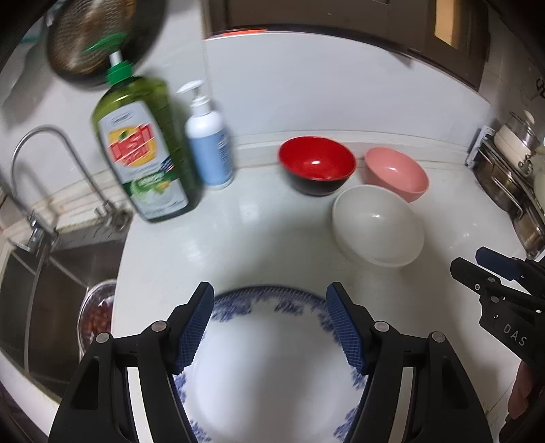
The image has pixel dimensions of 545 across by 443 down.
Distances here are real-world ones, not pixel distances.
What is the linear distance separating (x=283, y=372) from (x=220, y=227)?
0.679 feet

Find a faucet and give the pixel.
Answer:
[78,159]

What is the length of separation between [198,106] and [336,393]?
370 mm

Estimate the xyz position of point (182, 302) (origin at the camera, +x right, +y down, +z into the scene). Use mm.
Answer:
(-106, 85, 229)

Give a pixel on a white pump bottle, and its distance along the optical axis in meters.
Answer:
(209,143), 0.265 meters

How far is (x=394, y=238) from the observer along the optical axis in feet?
0.87

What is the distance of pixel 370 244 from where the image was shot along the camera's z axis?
269mm

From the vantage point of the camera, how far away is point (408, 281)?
0.23 m

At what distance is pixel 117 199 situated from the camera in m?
0.34

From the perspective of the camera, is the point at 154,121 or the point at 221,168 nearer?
the point at 154,121

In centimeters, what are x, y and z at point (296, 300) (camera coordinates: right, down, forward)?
(2.7, 7.0, 20.4)

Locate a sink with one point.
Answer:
(51, 290)

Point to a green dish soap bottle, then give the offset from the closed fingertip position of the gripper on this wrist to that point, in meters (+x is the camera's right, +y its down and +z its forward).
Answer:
(143, 150), offset (-0.149, -0.131, 0.071)

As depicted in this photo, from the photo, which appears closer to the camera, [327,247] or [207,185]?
[327,247]

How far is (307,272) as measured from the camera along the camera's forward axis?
0.820ft

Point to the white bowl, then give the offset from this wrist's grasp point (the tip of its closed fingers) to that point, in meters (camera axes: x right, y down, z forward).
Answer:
[378, 225], offset (0.162, -0.044, 0.151)

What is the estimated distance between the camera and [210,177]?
1.027ft

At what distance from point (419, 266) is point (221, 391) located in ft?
0.98

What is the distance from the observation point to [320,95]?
288 mm

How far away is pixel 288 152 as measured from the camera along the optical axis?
12.36 inches

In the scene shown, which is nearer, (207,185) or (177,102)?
(177,102)

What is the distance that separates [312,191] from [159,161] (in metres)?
0.21

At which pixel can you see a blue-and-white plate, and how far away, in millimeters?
(269,368), 179 millimeters
